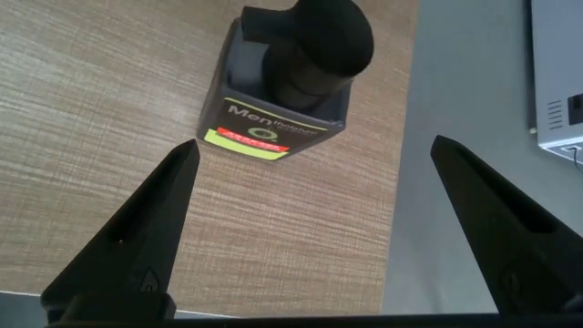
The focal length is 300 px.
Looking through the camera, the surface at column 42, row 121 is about 0.18 meters away.
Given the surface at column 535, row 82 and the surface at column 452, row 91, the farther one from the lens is the surface at column 535, row 82.
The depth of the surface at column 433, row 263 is 1.25 meters.
